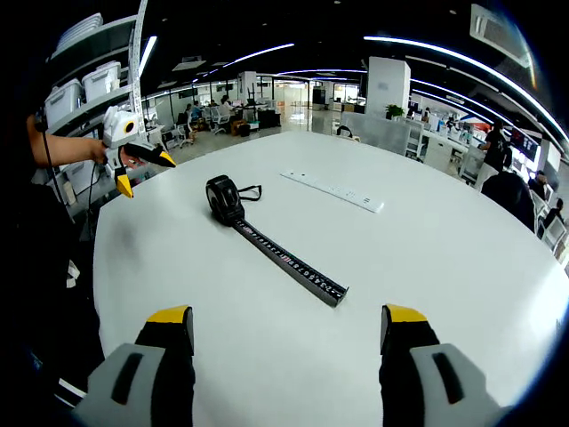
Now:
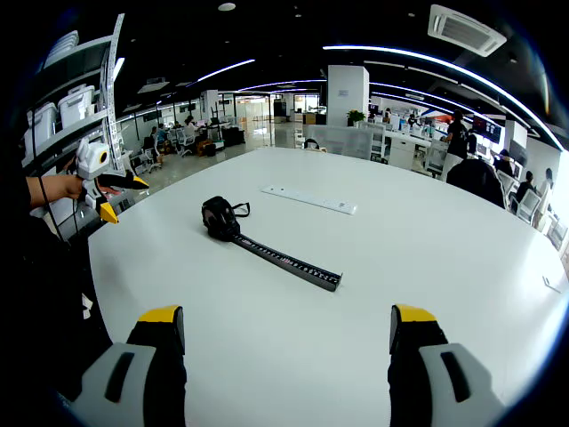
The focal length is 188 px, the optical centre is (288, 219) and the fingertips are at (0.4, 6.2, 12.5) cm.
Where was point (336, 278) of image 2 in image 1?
[340, 292]
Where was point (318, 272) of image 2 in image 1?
[321, 280]
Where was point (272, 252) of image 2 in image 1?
[273, 245]
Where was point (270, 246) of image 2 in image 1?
[272, 239]
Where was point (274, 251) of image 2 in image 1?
[275, 245]
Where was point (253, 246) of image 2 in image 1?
[254, 236]
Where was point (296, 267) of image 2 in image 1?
[296, 269]
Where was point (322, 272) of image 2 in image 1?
[325, 281]
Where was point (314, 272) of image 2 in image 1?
[315, 279]
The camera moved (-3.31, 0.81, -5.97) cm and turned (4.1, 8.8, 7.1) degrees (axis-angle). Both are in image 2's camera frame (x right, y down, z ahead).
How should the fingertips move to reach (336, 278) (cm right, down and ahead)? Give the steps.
Same point in image 1: (340, 292)
Lens distortion: small
Corrected for the turn = (340, 292) rotated by (-4.1, -8.8, -7.1) degrees = (320, 300)
Shift in y = 300 - 278 = 22 px
Pixels from centre = 300 - 219 = 81 px
Depth = (focal length · move down - pixels from centre · move ahead) / shift = (188 · 0.81 - 81 · (-5.97)) / 22 = (152.28 - (-483.57)) / 22 = 635.85 / 22 = 28.9 cm
Right of the camera ≈ 7.9 cm
Down from the camera ≈ 9.8 cm
From the fingertips = (right, down, depth) - fingertips = (7.9, 9.8, 28.9) - (0.4, 6.2, 12.5) = (7.5, 3.6, 16.4) cm
Between the fingers? no
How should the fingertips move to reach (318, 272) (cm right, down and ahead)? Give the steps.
Same point in image 1: (321, 280)
Lens distortion: small
Corrected for the turn = (321, 280) rotated by (-4.1, -8.8, -7.1) degrees = (300, 291)
Shift in y = 291 - 272 = 19 px
Pixels from centre = 291 - 219 = 72 px
Depth = (focal length · move down - pixels from centre · move ahead) / shift = (188 · 0.81 - 72 · (-5.97)) / 19 = (152.28 - (-429.84)) / 19 = 582.12 / 19 = 30.6 cm
Right of the camera ≈ 5.2 cm
Down from the camera ≈ 9.0 cm
From the fingertips = (right, down, depth) - fingertips = (5.2, 9.0, 30.6) - (0.4, 6.2, 12.5) = (4.8, 2.8, 18.1) cm
Between the fingers? no
